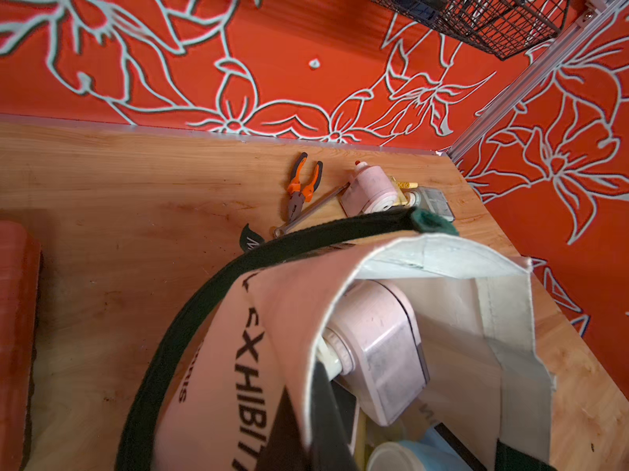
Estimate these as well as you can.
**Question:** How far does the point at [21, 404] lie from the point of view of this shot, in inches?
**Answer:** 7.2

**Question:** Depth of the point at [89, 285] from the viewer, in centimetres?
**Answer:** 26.1

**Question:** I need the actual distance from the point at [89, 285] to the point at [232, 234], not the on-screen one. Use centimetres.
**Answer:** 16.2

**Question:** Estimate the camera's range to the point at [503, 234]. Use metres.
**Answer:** 0.677

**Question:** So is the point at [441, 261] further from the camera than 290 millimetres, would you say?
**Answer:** no

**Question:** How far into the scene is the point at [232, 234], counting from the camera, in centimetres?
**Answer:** 36.1

